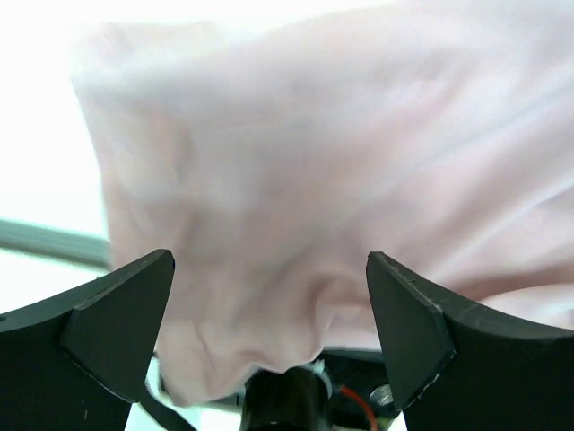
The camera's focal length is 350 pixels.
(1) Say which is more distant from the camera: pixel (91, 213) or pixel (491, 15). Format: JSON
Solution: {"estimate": "pixel (91, 213)"}
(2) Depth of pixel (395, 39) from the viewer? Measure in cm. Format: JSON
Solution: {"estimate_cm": 16.6}
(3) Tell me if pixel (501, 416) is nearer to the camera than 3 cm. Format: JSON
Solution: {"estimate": false}
